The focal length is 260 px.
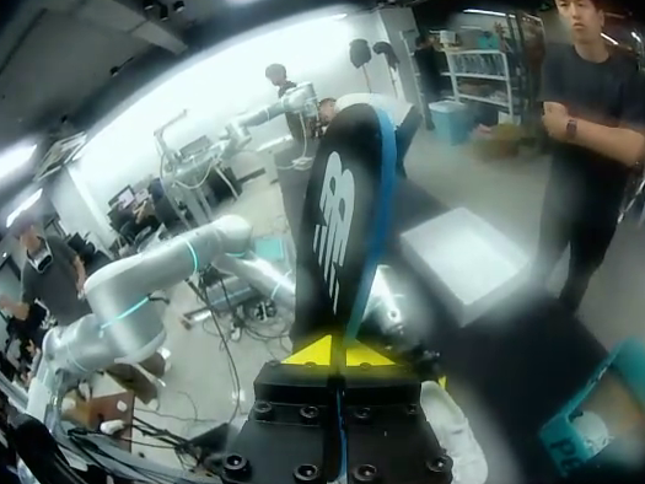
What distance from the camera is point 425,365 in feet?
1.750

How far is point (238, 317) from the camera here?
2.019 m

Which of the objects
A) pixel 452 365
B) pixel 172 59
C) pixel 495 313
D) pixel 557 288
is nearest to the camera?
pixel 452 365

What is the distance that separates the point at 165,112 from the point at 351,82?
331.4 centimetres

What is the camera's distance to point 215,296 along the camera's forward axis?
79.50 inches

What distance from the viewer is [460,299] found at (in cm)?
58.7

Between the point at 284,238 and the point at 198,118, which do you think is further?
the point at 198,118

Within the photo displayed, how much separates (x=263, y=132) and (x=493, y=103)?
370.7 centimetres

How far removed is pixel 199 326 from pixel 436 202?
2189 mm

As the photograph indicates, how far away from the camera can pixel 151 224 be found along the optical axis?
3.384 meters

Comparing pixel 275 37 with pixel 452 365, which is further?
pixel 275 37

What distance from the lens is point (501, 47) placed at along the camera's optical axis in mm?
1837

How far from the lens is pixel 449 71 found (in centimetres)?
317.3

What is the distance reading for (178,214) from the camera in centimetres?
187.2

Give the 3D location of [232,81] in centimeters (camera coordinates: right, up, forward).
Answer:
(-152.8, 262.5, 350.9)

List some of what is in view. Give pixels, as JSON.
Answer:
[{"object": "black insole", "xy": [340, 208]}]

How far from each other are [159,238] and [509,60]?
415.2 centimetres

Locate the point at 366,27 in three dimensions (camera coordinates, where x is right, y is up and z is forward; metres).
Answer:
(0.715, 3.924, 3.488)
